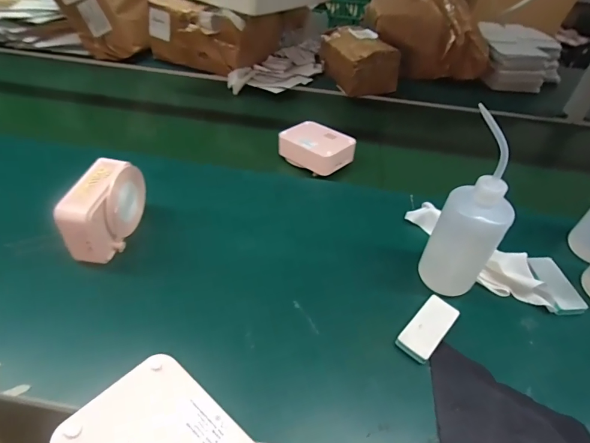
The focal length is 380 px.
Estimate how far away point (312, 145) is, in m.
0.717
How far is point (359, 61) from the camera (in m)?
0.954
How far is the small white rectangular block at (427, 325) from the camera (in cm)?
47.1
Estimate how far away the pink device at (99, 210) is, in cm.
53.2
